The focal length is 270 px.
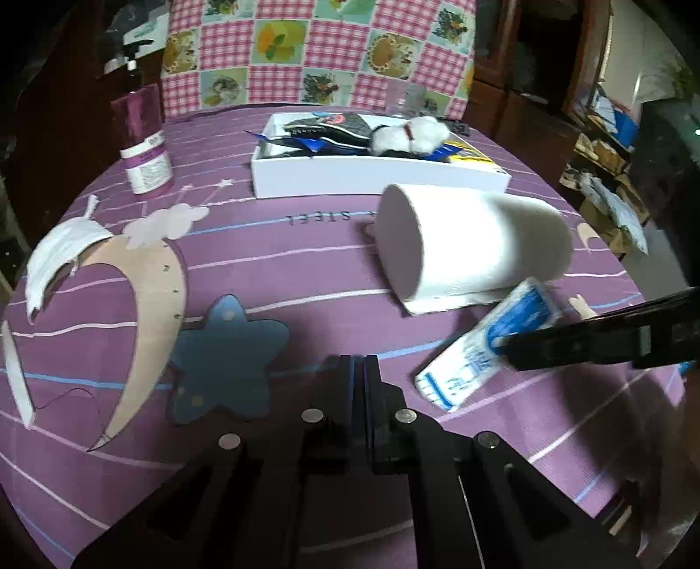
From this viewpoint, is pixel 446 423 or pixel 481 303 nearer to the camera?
pixel 446 423

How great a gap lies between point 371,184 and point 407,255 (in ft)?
0.408

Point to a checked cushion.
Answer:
(315, 52)

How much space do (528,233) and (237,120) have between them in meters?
0.558

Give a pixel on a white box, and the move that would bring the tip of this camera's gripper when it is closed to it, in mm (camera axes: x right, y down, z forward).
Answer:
[372,174], offset (15, -143, 97)

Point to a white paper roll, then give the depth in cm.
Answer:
(473, 241), 12.9 cm

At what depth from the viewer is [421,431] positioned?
2.79 inches

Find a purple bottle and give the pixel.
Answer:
(142, 140)

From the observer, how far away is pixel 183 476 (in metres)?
0.046

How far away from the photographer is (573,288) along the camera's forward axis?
0.198 meters

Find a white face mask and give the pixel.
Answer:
(57, 258)

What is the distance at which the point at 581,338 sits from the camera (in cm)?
8.5

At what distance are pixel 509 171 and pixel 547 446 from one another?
0.436 metres

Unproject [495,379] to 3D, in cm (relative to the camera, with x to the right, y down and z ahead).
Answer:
(7.9, 4.9, 13.3)

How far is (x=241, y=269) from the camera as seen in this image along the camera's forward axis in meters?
0.168

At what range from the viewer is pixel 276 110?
0.474 meters

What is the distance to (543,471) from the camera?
0.096m

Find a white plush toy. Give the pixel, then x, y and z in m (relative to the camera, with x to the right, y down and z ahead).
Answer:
(411, 133), at (0.054, -0.156, 0.224)

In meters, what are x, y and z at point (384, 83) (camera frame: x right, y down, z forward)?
(0.066, -0.495, 0.487)

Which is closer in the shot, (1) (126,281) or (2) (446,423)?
(2) (446,423)

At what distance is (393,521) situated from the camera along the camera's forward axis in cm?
8.4

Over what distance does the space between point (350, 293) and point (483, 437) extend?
11.6cm

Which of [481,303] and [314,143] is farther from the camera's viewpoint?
[314,143]
